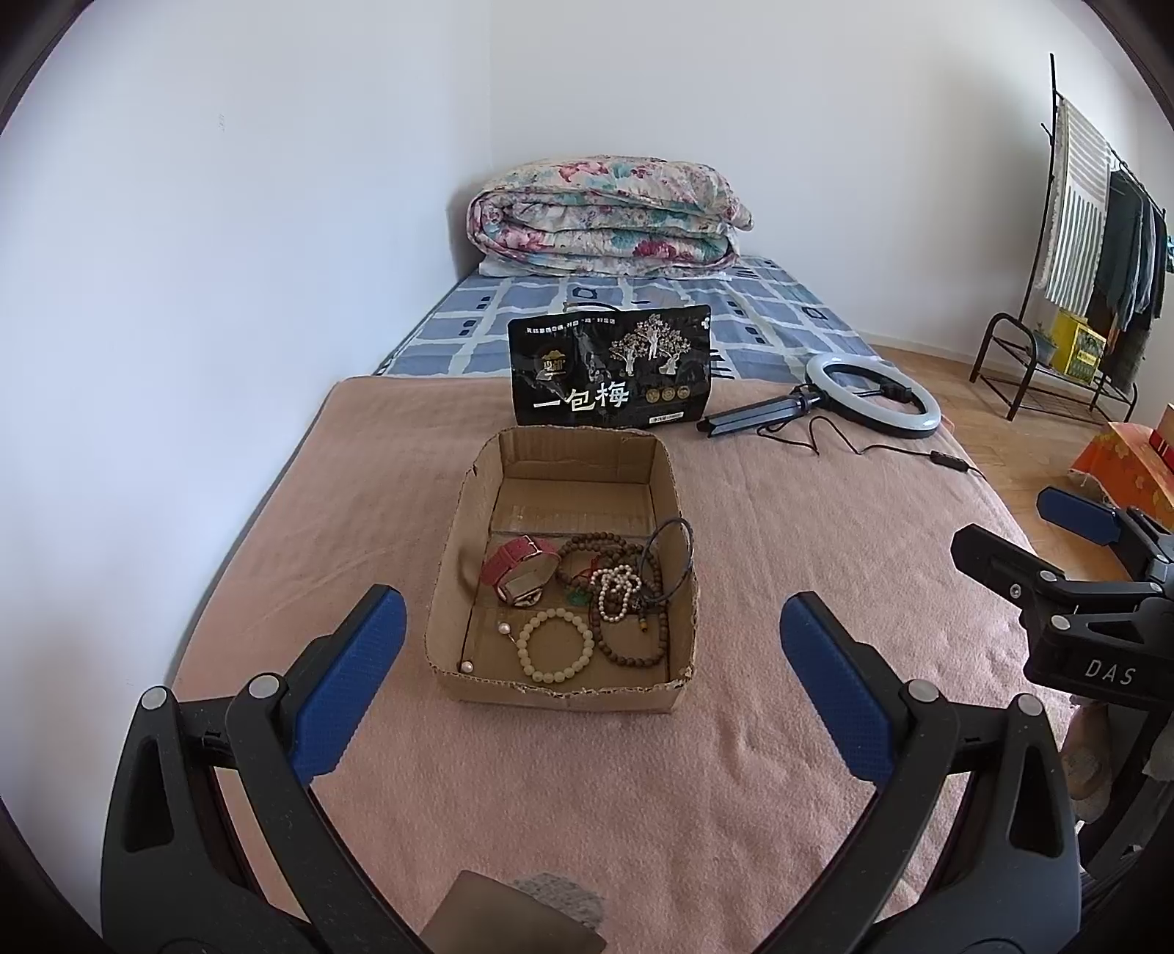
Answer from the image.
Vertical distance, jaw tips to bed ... 8.1 inches.
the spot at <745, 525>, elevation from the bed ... 0.0 inches.
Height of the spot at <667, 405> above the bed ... 1.1 inches.
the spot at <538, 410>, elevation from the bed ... 1.7 inches.
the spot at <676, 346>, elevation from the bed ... 3.8 inches.
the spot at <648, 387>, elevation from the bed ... 2.1 inches.
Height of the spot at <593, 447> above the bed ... 1.7 inches.
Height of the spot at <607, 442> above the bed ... 1.9 inches.
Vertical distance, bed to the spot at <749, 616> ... 0.0 inches.
